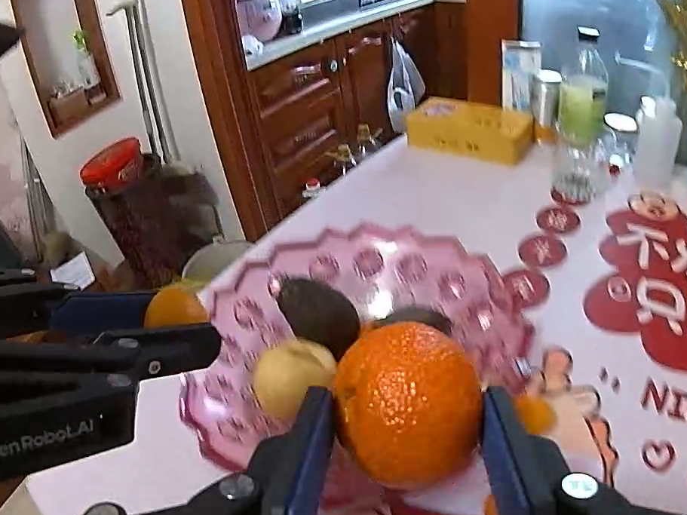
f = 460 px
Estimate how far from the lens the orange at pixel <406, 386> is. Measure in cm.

About 10.6 cm

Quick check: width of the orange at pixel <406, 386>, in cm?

About 3.6 cm

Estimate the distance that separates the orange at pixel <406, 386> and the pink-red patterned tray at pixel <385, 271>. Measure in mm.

About 332 mm

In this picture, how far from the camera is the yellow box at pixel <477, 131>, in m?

About 0.644 m

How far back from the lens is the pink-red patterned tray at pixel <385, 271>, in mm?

About 436 mm

